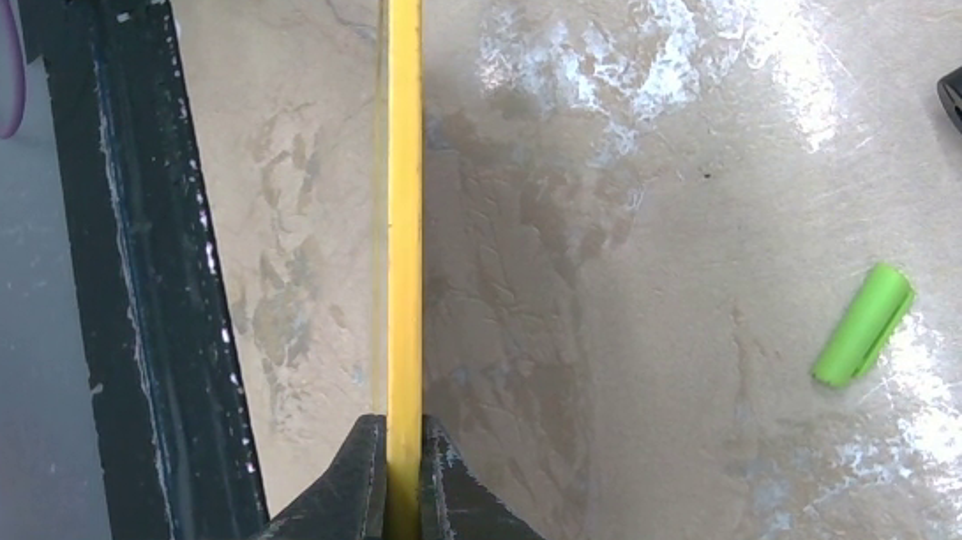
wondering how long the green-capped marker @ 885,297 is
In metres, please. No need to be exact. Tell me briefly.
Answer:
Maybe 0.04m.
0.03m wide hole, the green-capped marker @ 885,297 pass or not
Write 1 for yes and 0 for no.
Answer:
1
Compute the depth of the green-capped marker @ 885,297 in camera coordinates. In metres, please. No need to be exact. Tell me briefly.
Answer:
That's 0.22m.
